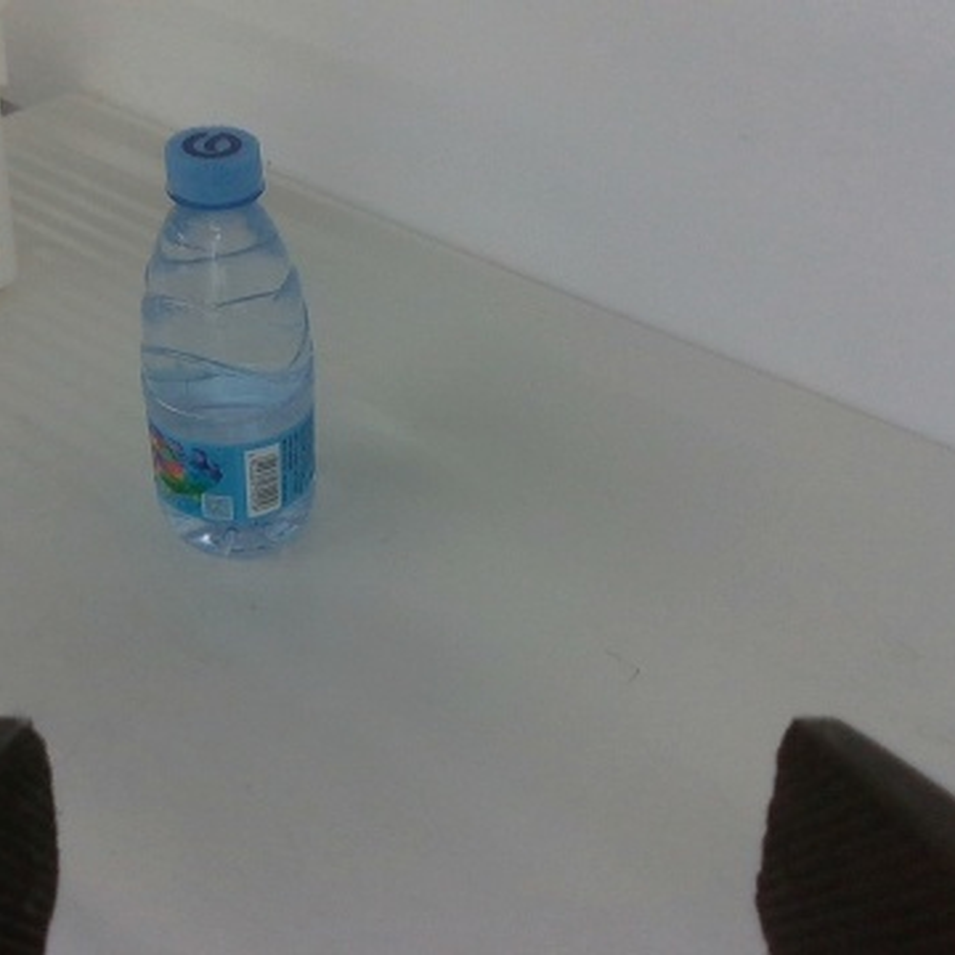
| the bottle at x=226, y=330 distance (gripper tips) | 30.8 centimeters |
